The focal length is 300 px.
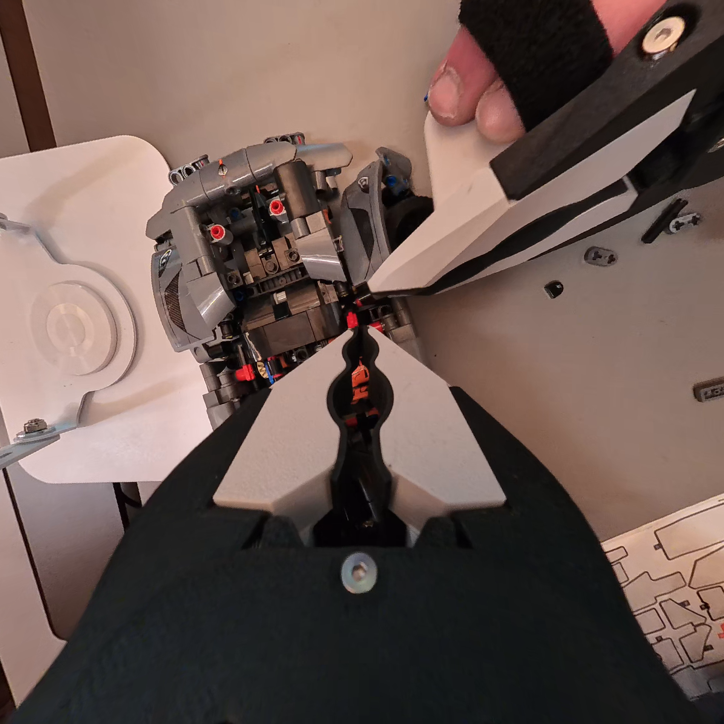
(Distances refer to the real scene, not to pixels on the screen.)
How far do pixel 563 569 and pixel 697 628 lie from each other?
0.880 ft

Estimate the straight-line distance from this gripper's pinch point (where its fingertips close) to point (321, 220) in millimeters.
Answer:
54

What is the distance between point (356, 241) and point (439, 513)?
0.119 m

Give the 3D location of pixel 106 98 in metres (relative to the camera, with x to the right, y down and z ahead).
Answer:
(-0.157, -0.162, 0.187)

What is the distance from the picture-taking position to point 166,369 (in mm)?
207

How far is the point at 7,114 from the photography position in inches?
7.70

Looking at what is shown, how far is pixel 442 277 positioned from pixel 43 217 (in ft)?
0.856

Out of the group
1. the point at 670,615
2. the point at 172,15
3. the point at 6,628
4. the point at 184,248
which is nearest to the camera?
the point at 184,248

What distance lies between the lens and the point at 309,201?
0.136 metres

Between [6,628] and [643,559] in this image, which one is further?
[6,628]

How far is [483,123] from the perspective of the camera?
9.5 centimetres

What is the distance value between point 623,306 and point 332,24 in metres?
0.226

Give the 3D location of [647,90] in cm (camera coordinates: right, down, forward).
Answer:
(6.0, -5.7, 6.4)

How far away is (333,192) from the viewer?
0.152 m

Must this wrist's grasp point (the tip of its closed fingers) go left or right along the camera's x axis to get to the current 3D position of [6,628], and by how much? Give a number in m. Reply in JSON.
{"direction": "left", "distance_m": 0.314}

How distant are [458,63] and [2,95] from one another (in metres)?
0.289

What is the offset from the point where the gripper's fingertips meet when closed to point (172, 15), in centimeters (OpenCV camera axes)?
(-10.9, -18.5, 2.4)

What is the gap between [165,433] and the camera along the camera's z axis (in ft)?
0.705

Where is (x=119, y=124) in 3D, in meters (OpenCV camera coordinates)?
(-0.151, -0.148, 0.189)

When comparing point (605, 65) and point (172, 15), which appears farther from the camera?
point (172, 15)

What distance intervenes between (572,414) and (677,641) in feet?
0.560

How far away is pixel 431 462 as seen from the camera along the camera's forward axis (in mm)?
72

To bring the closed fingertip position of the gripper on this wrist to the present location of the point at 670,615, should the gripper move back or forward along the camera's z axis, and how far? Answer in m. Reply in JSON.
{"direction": "forward", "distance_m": 0.045}

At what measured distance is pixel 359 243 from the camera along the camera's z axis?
141mm

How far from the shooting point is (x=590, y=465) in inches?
7.42

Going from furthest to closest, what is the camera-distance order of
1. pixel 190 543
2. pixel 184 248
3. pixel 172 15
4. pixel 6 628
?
1. pixel 6 628
2. pixel 172 15
3. pixel 184 248
4. pixel 190 543

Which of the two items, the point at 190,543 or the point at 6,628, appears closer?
the point at 190,543
